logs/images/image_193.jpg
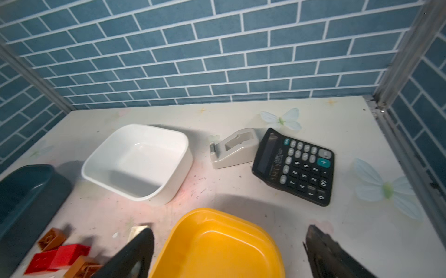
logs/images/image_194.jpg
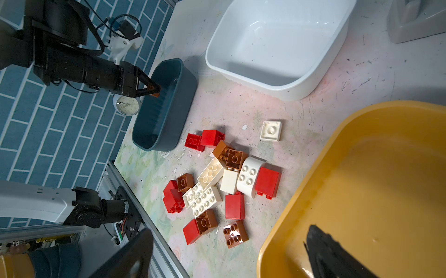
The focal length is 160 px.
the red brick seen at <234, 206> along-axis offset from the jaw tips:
14 centimeters
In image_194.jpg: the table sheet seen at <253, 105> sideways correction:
Right: 6 centimeters
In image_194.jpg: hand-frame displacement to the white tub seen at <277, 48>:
Right: 11 centimeters, up: 11 centimeters and forward: 30 centimeters
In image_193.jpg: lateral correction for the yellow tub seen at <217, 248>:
Left
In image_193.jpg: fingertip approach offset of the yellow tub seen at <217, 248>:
10 centimeters
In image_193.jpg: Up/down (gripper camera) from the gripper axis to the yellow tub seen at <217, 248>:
Down
